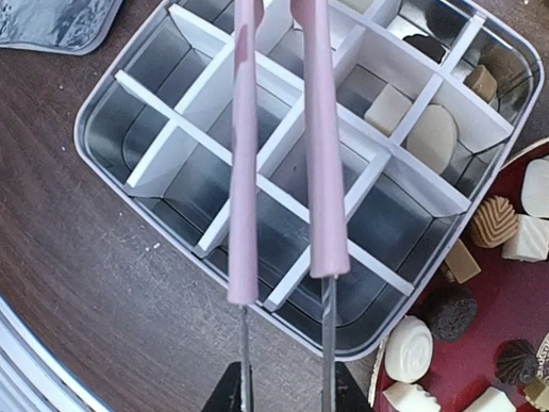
Query: Say the depth of the spot at (64, 355).
[a] 125 millimeters
[b] 219 millimeters
[c] 71 millimeters
Result: [b]
Query: How far does the spot at (36, 395) lie from the point of view of this shot?
[a] 142 millimeters
[b] 221 millimeters
Result: [b]
Query: I want to know how far the spot at (55, 254) is from the spot at (183, 61).
[a] 160 millimeters
[b] 106 millimeters
Result: [a]
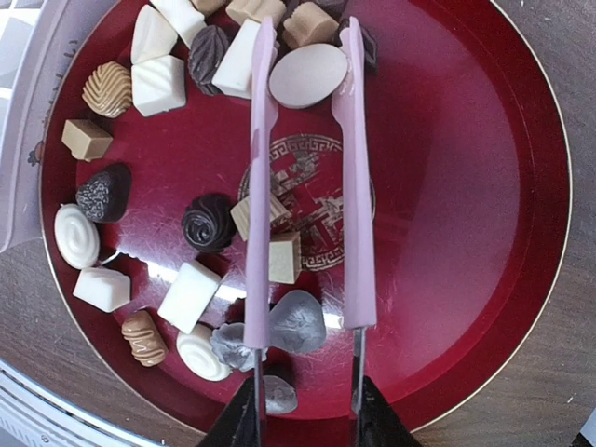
Query: Say the depth of the spot at (142, 49).
[a] 131 millimeters
[b] 82 millimeters
Result: [a]
Query: How far does the spot at (519, 99) lie from the point of view of this shot?
[a] 147 millimeters
[b] 49 millimeters
[c] 101 millimeters
[d] 70 millimeters
Result: [a]
Query: I want to know how far the spot at (519, 99) is from the spot at (462, 388).
[a] 113 millimeters
[b] 177 millimeters
Result: [b]
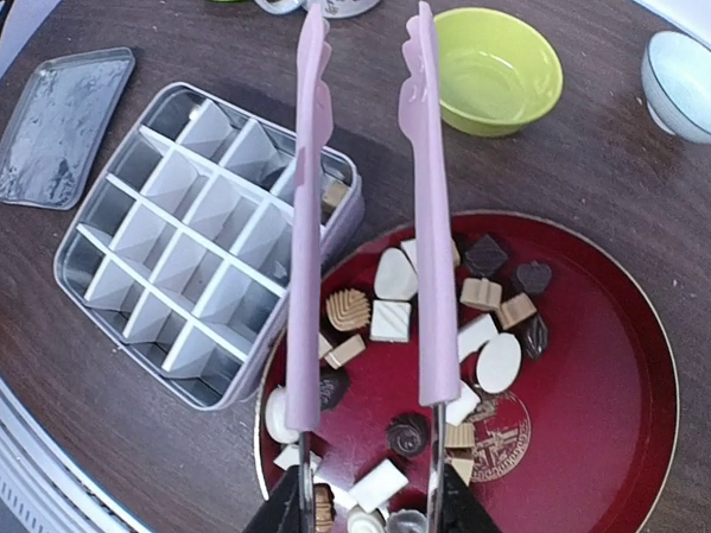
Query: Say the depth of the spot at (660, 309).
[a] 68 millimeters
[b] 164 millimeters
[c] 255 millimeters
[d] 106 millimeters
Result: [c]
Query: How far does the spot at (93, 468) lie from the point of view of this shot?
[a] 272 millimeters
[b] 68 millimeters
[c] 136 millimeters
Result: [a]
Query: I want to know how far the spot at (99, 382) is from the spot at (226, 103).
[a] 94 millimeters
[b] 250 millimeters
[c] 153 millimeters
Result: [b]
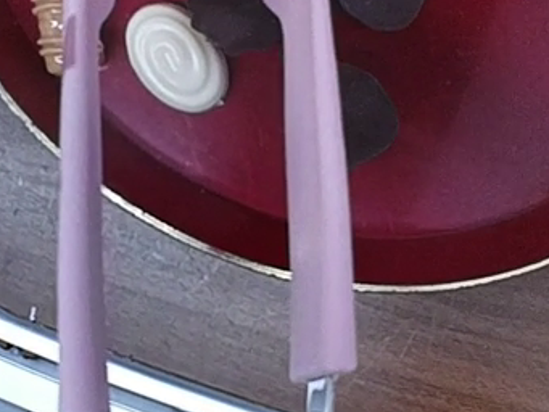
Query: Say the depth of the spot at (441, 300).
[a] 423 millimeters
[b] 900 millimeters
[c] 199 millimeters
Result: [c]
Query: How far does the spot at (255, 103) lie from the point of view of this shot?
[a] 455 millimeters
[b] 175 millimeters
[c] 282 millimeters
Result: [b]
Query: I want to know how far the spot at (485, 119) is from the spot at (441, 300).
[a] 68 millimeters
[b] 145 millimeters
Result: [a]
